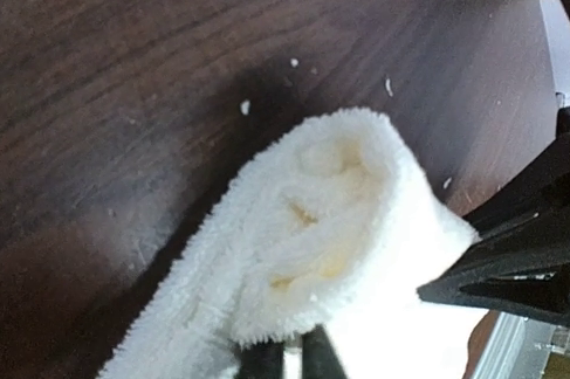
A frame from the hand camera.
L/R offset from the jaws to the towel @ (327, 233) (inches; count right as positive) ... 0.3
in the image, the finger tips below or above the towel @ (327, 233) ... below
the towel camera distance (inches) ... 3.1
